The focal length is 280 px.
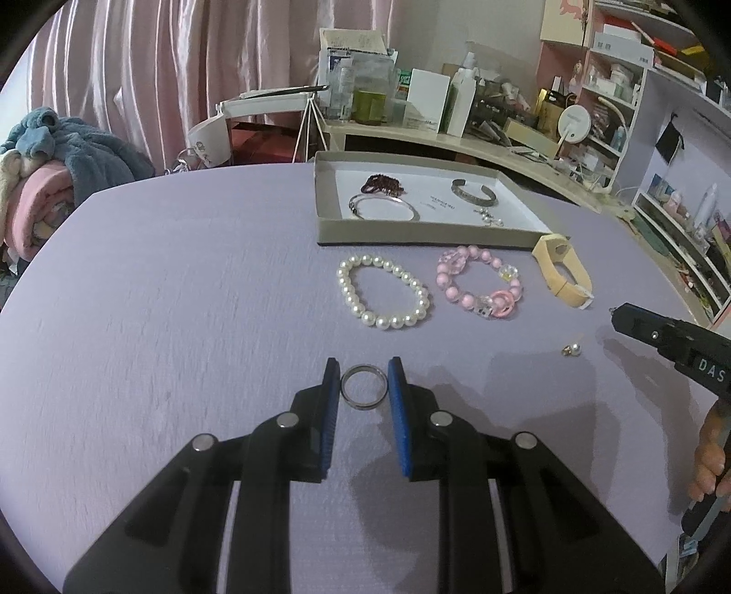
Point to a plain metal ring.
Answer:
(364, 386)

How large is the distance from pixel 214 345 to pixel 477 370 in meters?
0.171

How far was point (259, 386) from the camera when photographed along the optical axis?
14.6 centimetres

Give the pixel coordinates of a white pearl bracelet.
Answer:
[383, 297]

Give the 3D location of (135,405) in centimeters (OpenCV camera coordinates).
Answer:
(-14.2, 6.6, 12.0)

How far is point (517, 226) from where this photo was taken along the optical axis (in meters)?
0.315

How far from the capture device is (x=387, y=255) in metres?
0.239

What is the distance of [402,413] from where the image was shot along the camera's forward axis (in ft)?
0.273

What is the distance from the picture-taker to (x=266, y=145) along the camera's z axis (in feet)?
2.024

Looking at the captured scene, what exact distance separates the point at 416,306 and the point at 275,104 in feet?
1.893

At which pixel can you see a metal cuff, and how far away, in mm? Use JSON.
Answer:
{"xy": [473, 191], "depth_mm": 373}

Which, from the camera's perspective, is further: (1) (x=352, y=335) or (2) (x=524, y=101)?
(2) (x=524, y=101)

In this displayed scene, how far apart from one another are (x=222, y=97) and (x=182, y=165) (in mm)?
332

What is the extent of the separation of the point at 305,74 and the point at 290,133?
0.956ft

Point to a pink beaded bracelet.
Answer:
[480,288]

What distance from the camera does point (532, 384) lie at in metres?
0.163

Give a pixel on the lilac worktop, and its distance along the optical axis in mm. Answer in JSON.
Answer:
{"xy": [183, 297], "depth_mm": 182}

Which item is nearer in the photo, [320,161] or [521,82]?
[320,161]

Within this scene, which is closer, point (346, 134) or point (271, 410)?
point (271, 410)

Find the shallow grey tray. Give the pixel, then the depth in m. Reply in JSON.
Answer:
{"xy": [411, 236], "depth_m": 0.242}

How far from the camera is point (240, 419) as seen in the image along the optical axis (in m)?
0.131

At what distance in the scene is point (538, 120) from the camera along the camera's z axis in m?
0.844

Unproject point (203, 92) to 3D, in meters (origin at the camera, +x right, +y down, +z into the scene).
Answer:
(-0.550, -0.705, 0.643)
